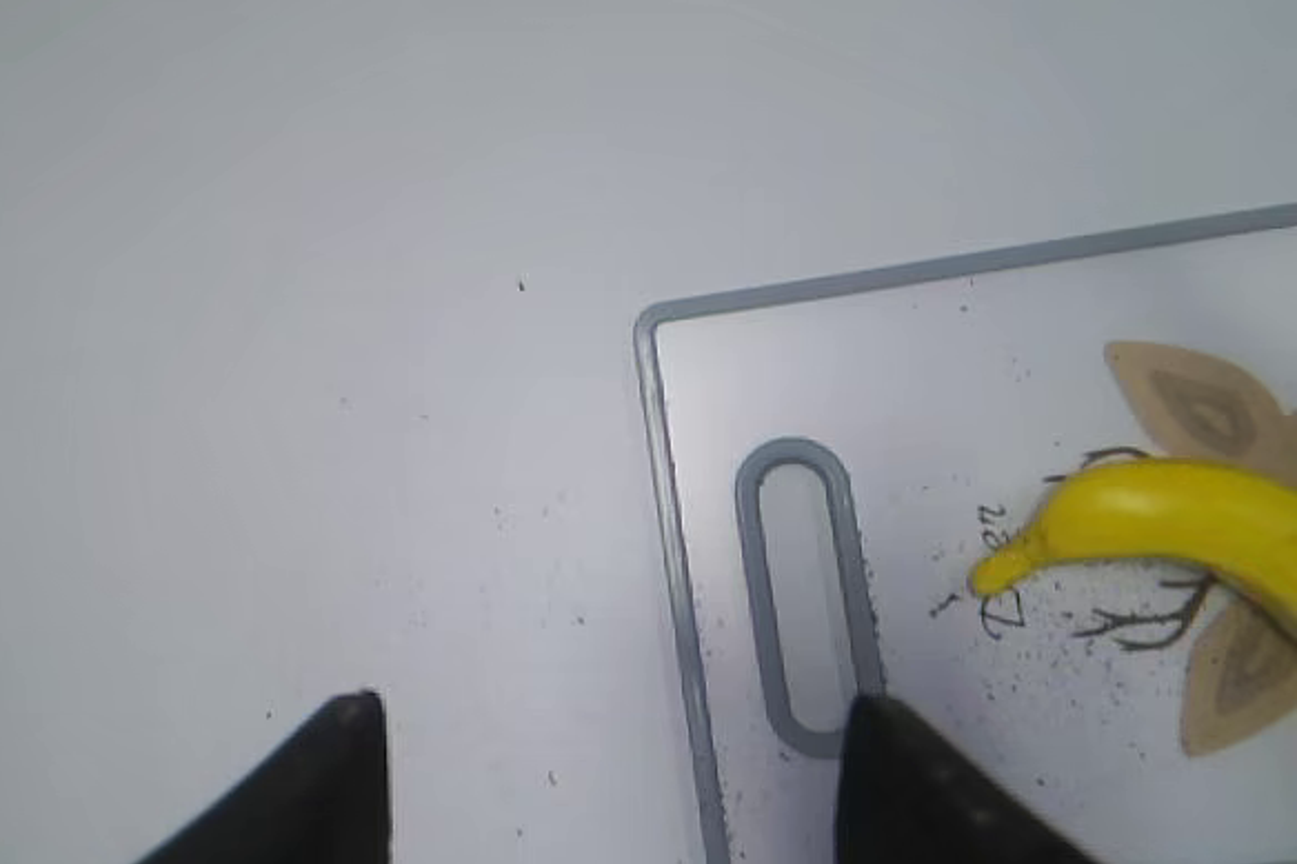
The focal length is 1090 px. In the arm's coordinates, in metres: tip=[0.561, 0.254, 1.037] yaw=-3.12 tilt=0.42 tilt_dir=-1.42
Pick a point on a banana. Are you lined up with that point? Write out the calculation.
Banana: pixel (1215, 516)
Where the gripper would land: (642, 627)
Gap right in the picture: about 0.174 m
Gap up in the picture: about 0.039 m
Picture right, in the arm's axes = (cos(yaw), sin(yaw)) = (cos(-3.12), sin(-3.12)) = (-1.000, -0.022)
Picture up, in the arm's axes = (-sin(yaw), cos(yaw)) = (0.022, -1.000)
Move = gap right * picture right + gap up * picture up = 0.174 * (-1.000, -0.022) + 0.039 * (0.022, -1.000) = (-0.173, -0.043) m
New position = tip + move = (0.561, 0.254) + (-0.173, -0.043) = (0.388, 0.211) m
Distance to move = sqrt((-0.173)^2 + (-0.043)^2) = 0.178 m
Lined up (within 0.02 m)? 0.178 >= 0.02, so no
